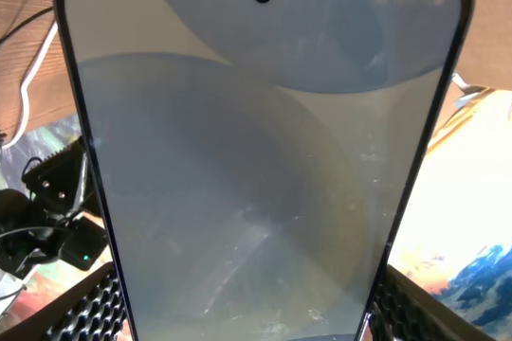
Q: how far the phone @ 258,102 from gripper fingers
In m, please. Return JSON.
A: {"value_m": 0.059}
